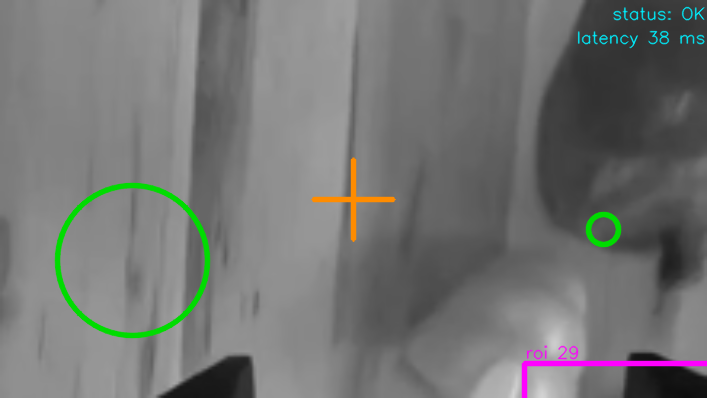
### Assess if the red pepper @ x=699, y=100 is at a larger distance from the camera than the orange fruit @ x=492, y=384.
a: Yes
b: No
b

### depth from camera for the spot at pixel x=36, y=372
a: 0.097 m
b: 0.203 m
b

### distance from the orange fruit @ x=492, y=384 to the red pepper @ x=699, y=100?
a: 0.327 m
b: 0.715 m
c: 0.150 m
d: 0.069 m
d

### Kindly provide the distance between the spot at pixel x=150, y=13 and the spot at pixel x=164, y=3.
0.005 m.

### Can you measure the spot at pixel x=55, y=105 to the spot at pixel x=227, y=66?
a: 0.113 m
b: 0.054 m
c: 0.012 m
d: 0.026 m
b

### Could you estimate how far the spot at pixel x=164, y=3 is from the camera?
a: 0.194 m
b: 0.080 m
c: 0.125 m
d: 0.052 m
a

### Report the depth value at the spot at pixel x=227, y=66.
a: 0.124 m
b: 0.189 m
b

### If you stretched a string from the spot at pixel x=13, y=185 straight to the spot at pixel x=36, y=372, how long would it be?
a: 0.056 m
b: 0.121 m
a

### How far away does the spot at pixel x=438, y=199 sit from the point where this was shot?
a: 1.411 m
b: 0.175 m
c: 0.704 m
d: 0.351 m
b

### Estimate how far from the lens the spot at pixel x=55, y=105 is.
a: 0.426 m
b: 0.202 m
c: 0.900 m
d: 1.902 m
b

